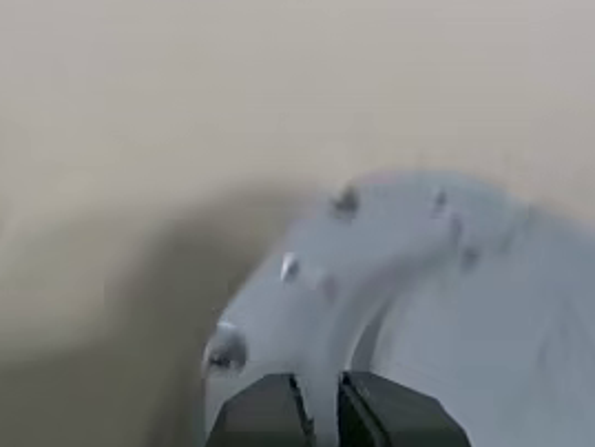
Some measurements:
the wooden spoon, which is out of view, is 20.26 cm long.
<question>dist the grey disc seen at (534, 437) to the point at (392, 235)? Reply in plain English.</question>
<answer>I get 34mm.</answer>
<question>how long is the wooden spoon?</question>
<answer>the wooden spoon is 20.26 cm long.</answer>
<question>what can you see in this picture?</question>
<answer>a blurry close-up of a pale grey rounded object with small bumps or holes along its rim, against a plain beige background, with dark gripper tips at the bottom.</answer>
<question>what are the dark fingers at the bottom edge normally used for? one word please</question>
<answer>gripping</answer>
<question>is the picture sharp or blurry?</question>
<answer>it's blurry.</answer>
